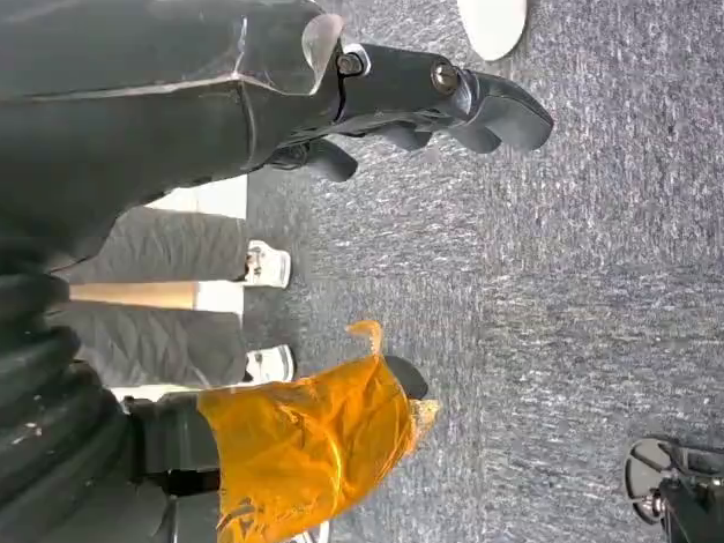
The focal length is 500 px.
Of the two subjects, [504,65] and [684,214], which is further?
[504,65]

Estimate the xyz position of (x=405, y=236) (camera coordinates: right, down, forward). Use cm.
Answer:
(7.5, -5.8, 83.3)

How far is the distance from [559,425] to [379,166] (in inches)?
20.82

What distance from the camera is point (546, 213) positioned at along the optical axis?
0.62m

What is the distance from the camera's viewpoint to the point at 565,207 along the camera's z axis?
596 mm

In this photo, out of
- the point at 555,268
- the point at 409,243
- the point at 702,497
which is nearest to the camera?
the point at 702,497

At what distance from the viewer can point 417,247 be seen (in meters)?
0.81

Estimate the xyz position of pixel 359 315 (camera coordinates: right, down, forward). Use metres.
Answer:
(-0.002, 0.082, 0.925)

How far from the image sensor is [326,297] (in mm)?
1015

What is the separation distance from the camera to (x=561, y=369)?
1.930ft

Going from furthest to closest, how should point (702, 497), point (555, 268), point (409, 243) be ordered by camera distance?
point (409, 243), point (555, 268), point (702, 497)

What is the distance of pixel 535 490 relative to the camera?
61.1 cm

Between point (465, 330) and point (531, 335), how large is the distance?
0.11 m

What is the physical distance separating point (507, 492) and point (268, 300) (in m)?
0.73

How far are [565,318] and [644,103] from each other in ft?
0.85

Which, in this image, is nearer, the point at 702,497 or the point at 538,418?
the point at 702,497

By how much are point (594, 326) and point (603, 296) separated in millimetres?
37

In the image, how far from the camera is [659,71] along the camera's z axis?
50.8 cm

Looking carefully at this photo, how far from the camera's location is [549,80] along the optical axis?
24.40 inches

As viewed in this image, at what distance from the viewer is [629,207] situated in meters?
0.53

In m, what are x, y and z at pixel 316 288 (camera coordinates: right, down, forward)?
(-0.089, 0.035, 1.042)

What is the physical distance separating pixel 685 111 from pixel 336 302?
666mm

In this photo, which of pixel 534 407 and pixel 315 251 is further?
pixel 315 251
